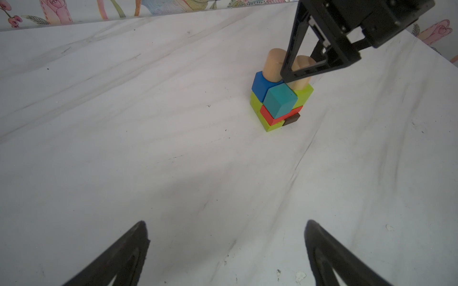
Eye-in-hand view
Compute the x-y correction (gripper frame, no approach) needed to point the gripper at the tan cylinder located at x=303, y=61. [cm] 10 centimetres right and 8 centimetres up
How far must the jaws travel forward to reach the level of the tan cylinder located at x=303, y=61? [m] 0.16 metres
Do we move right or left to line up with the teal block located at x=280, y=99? right
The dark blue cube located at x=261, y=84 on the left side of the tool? no
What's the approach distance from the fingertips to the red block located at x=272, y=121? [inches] 6 inches
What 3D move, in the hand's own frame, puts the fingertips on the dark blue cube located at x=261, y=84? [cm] 5 centimetres right, 5 centimetres up and 18 centimetres forward
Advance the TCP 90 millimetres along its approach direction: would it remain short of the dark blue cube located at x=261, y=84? yes
